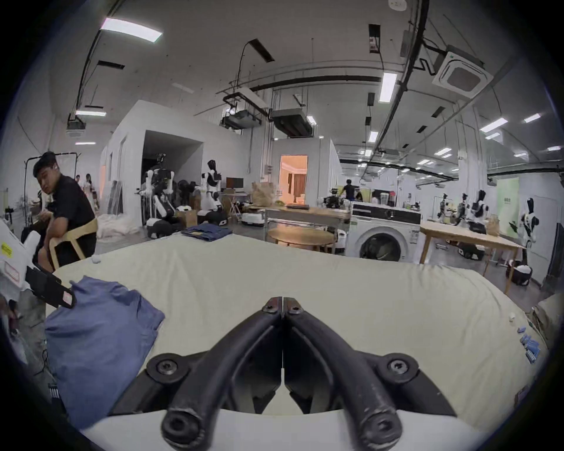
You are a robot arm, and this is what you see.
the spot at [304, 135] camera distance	231.1 in
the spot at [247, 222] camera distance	159.1 in
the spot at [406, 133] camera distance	250.7 in
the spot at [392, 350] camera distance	9.7 in
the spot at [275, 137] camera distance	257.7 in
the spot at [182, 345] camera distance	9.6 in
